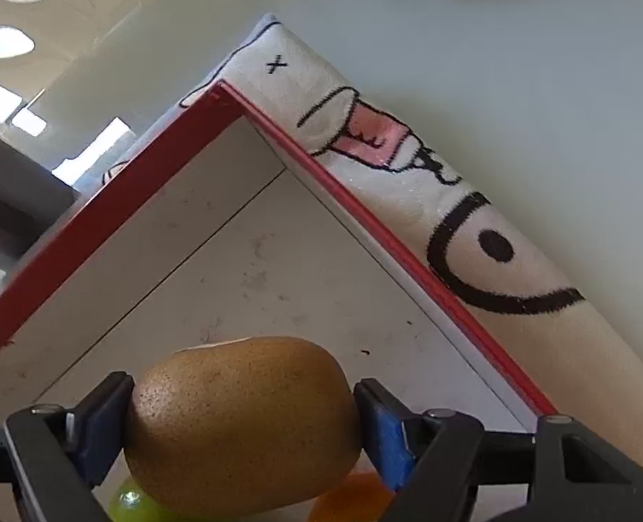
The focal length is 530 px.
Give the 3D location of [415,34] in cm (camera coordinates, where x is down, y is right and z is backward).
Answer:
(-12.8, 5.7, -27.9)

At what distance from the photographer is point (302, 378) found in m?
0.113

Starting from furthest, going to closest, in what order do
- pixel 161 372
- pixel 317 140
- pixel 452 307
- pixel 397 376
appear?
pixel 317 140
pixel 397 376
pixel 452 307
pixel 161 372

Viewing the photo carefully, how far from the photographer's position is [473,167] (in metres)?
0.237

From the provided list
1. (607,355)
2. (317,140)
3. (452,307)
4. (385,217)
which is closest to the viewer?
(452,307)

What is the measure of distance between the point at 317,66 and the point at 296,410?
7.21 inches

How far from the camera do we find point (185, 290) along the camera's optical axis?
9.50 inches

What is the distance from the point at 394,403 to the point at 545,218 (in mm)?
140

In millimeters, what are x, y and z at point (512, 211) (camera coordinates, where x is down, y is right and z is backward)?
(-21, 84, -223)

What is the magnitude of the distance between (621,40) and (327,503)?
0.854 ft

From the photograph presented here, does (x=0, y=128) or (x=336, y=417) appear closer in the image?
(x=336, y=417)

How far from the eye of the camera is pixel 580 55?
239 mm

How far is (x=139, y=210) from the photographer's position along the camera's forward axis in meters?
0.210

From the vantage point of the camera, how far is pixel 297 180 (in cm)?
24.1

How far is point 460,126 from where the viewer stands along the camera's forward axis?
0.248 metres

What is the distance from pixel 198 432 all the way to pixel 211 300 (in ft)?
0.441

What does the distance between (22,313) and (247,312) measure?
101mm

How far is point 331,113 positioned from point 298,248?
0.064 meters

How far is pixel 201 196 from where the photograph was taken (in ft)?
0.741

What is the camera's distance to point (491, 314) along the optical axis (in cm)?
18.7

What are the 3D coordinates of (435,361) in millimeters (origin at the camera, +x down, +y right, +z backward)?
(36, 42, -190)

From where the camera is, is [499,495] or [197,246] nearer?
[499,495]
